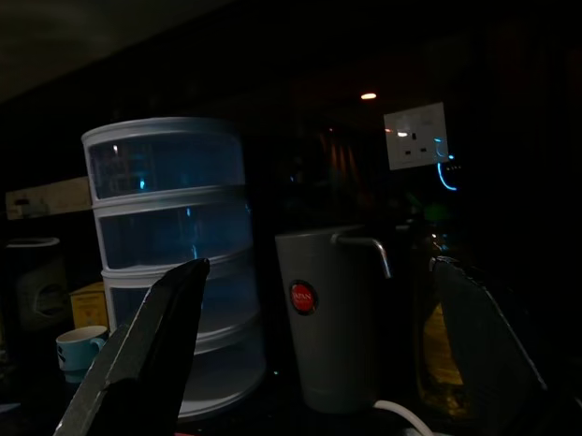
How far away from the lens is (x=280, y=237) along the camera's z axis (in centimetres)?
53.3

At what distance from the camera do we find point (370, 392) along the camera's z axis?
0.511 meters

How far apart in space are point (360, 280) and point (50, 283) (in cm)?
69.5

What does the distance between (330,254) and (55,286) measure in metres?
0.669

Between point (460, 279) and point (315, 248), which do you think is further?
point (315, 248)

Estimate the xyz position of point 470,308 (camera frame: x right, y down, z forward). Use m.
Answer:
(0.041, 0.020, 0.086)

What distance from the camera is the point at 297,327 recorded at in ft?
1.743

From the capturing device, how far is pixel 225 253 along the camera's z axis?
0.599 m

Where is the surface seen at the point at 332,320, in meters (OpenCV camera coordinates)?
(0.054, 0.132, 0.497)

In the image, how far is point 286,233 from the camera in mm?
544

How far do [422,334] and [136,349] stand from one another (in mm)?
482

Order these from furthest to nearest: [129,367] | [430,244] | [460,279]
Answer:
[430,244]
[460,279]
[129,367]

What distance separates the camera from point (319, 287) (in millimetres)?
501

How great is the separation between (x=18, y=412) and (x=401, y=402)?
0.633 m

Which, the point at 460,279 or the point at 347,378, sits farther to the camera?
the point at 347,378

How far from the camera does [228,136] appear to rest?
0.623m

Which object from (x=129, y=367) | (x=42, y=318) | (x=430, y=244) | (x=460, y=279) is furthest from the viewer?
(x=42, y=318)

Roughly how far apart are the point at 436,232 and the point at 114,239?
448 mm

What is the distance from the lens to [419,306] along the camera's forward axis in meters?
0.498

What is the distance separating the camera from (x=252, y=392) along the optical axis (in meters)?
0.609

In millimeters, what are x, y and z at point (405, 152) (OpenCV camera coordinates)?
(173, -101, 570)

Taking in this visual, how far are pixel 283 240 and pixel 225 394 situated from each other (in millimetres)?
255
